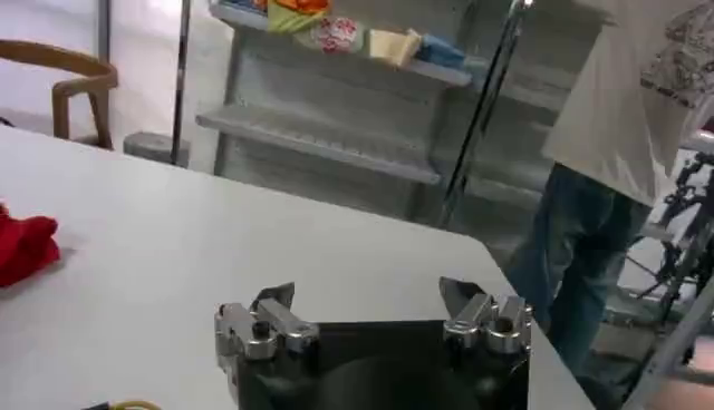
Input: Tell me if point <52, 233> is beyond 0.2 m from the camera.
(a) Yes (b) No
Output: a
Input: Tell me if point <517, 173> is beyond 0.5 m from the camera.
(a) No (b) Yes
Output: b
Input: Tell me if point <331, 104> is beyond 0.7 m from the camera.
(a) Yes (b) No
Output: a
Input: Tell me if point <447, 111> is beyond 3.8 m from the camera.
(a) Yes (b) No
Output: b
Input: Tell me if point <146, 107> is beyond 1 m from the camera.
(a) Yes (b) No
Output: a
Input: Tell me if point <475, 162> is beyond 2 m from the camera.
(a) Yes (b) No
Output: b
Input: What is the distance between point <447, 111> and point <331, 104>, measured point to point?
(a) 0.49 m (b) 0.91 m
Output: a
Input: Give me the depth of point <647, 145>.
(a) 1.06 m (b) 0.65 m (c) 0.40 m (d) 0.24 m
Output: a
